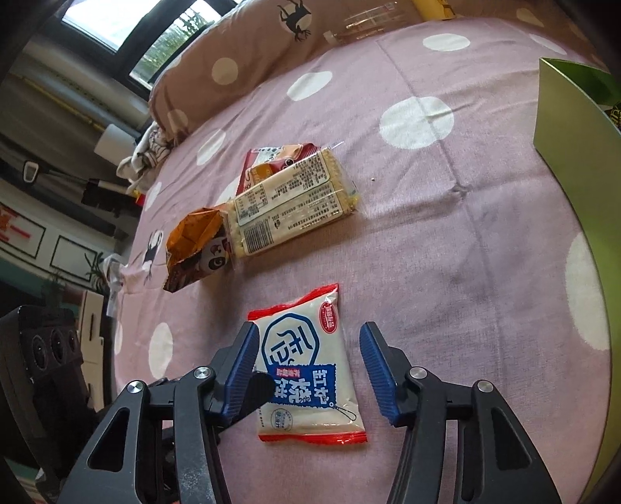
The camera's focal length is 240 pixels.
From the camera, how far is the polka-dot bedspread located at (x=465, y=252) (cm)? 10.8 centimetres
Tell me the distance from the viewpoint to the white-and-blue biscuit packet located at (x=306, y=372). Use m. 0.125 metres
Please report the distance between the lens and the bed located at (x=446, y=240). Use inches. 4.6 inches
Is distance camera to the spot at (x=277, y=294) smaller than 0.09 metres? no
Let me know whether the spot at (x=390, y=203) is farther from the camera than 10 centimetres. yes
